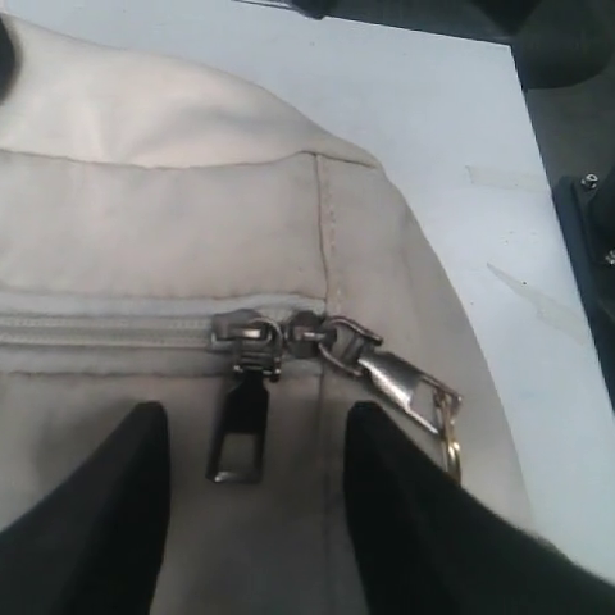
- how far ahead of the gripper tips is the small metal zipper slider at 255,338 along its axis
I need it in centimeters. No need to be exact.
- About 1 cm along the axis.
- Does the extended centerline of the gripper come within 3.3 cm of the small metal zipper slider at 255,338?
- Yes
